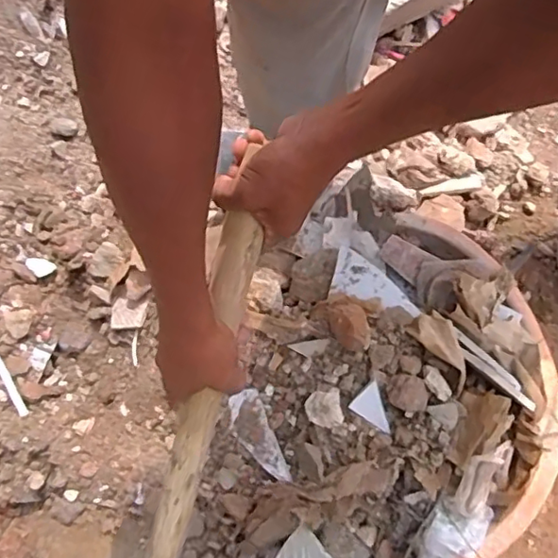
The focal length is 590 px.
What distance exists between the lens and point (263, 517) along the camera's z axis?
69.8 centimetres

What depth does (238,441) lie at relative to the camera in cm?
74.0

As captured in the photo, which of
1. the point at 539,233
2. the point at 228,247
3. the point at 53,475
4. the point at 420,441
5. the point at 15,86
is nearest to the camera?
the point at 228,247

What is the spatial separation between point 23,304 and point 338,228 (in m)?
0.474

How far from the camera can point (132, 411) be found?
0.817 metres

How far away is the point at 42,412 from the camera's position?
80.3 centimetres

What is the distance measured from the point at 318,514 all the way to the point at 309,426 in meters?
0.094

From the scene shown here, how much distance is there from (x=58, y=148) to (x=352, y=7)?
51.2 centimetres

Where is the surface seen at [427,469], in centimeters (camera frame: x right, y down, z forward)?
(16.0, 20.6, 66.6)

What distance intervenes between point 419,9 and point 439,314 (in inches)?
22.48

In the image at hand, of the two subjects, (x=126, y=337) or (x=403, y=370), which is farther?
(x=126, y=337)

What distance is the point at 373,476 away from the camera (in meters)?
0.665

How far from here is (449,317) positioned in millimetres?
669

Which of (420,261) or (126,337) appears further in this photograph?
(126,337)

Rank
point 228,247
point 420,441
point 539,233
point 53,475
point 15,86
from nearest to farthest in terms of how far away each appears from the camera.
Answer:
point 228,247 < point 420,441 < point 53,475 < point 15,86 < point 539,233

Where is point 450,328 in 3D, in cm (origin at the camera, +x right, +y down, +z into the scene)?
(18.7, 5.3, 66.2)

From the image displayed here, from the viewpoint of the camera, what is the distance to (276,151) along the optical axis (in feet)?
1.469

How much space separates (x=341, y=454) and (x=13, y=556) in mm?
435

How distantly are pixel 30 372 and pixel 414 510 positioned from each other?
53.3cm

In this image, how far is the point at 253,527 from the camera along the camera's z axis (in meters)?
0.702

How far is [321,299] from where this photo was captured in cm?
71.4

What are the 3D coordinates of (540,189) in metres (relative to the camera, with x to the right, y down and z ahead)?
(0.423, -0.147, 0.977)
